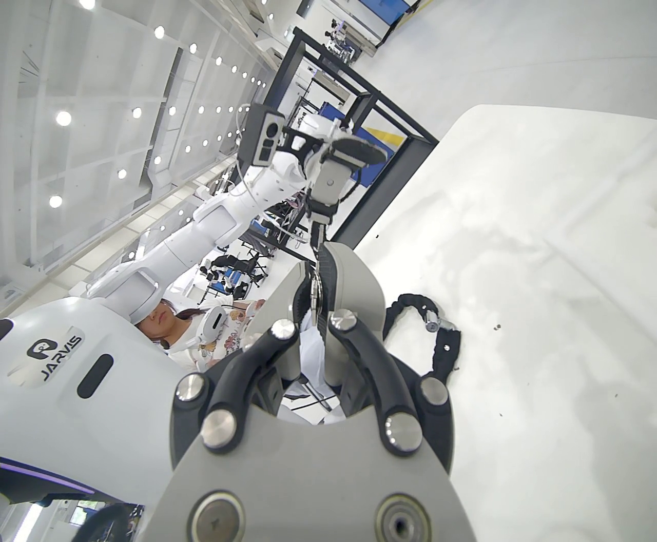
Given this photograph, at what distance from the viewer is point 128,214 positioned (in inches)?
172.19

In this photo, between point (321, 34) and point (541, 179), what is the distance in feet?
20.747

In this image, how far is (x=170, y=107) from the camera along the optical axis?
4109 millimetres

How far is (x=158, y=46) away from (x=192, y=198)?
8.708 feet

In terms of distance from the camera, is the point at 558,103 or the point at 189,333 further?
the point at 558,103

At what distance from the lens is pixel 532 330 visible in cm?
28.0

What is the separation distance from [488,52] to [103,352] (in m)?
2.583

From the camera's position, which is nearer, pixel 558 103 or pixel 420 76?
pixel 558 103

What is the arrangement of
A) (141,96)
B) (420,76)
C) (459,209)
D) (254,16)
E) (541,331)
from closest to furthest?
(541,331) < (459,209) < (420,76) < (141,96) < (254,16)

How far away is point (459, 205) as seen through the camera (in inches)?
18.62

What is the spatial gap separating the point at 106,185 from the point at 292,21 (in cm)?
484.2

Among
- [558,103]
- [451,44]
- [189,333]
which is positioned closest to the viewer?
[189,333]

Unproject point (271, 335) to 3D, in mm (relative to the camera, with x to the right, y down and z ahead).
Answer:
(-17, 25, 83)

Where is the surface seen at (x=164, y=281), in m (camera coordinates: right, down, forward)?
(-0.350, 0.043, 0.539)

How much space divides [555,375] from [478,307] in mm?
126

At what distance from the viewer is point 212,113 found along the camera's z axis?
5169 mm

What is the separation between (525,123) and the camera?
410mm

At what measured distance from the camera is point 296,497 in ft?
0.156

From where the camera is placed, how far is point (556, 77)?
3.414 ft

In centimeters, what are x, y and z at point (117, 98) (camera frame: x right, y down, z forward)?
(-267.6, -215.9, 299.8)

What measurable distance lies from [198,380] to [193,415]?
1.1 cm

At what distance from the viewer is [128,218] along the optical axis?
4.359 metres

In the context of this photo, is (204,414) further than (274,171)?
No
